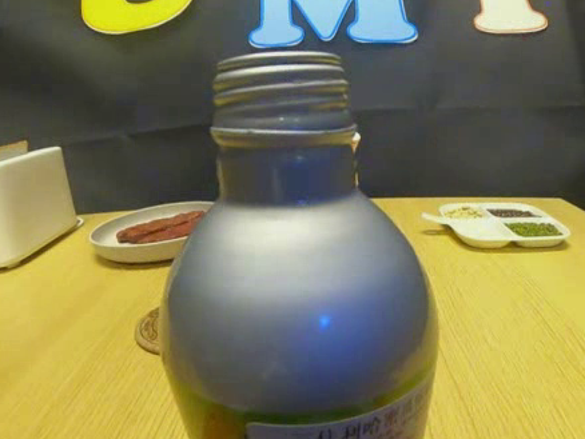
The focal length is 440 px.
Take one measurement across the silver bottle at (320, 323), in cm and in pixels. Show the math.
Actual size ≈ 5.7 cm
Opposite edges: (160, 323), (436, 323)
Size in pixels = 436 − 160 = 276 px
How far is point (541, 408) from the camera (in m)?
0.20
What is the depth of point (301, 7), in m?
0.68
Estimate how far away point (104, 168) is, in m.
0.85
